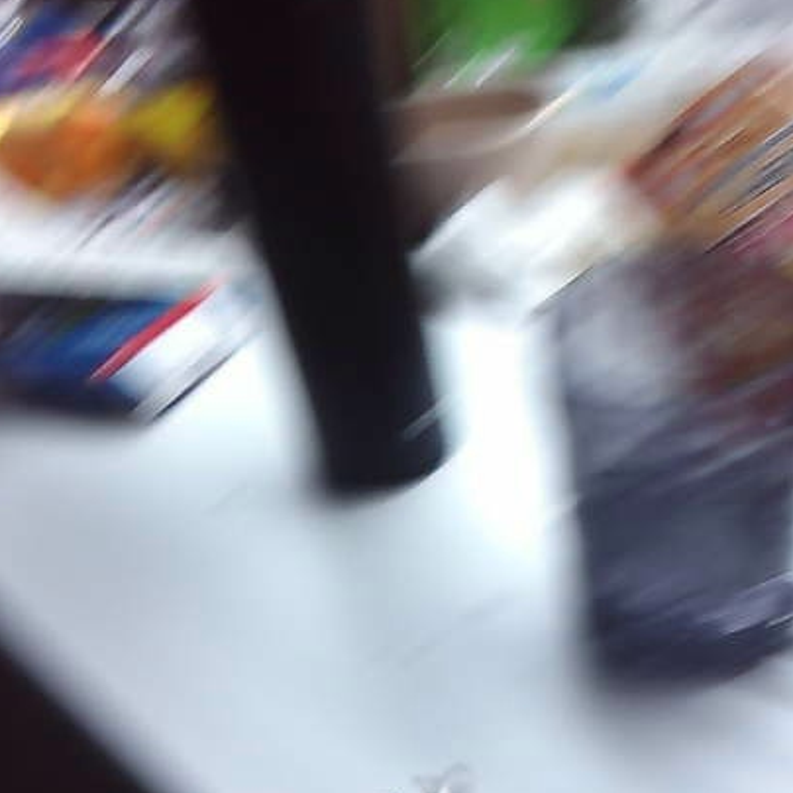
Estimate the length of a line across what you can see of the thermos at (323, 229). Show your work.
Real size ≈ 4.9 cm
Endpoints: (255, 246), (400, 212)
Apparent size = √((400 − 255)² + (246 − 212)²) = 149 px
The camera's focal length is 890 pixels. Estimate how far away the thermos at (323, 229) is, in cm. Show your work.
Distance from the camera = focal length × real size ÷ apparent size = 890 × 4.9 ÷ 149 = 29.3 cm
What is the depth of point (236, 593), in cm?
32.2
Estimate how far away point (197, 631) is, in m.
0.310
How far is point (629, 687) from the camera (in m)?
0.259
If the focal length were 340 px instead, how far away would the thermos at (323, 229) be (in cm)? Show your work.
Distance from the camera = focal length × real size ÷ apparent size = 340 × 4.9 ÷ 149 = 11.2 cm
